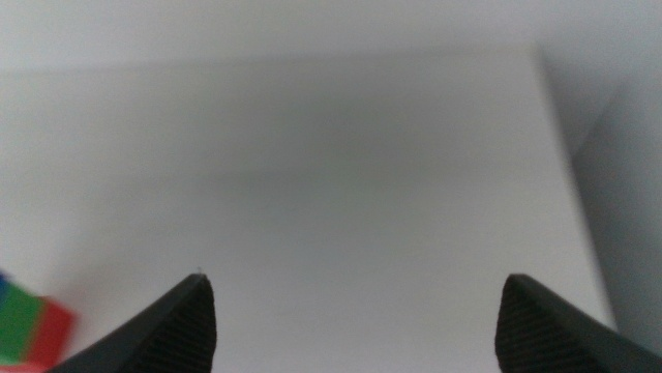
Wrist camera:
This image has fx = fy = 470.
Operator: Which is closest to the camera between pixel (227, 341) and pixel (311, 75)?
Robot: Pixel (227, 341).
Operator: Which is closest to the camera between pixel (440, 54) and pixel (113, 216)?
Robot: Pixel (113, 216).
Operator: Which is closest to the camera between pixel (64, 85) and pixel (55, 202)?
Robot: Pixel (55, 202).
Operator: Could you check if pixel (435, 88) is closer to the camera than 26 centimeters?
Robot: No.
Operator: How far would I have to move to get from pixel (55, 202) to pixel (440, 54) in a straight line? A rough figure will do.
Robot: About 48 centimeters.
Operator: If you measured straight from pixel (227, 341) to pixel (64, 85) with a ruler, what would you get? A rough figure will do.
Robot: About 41 centimeters.
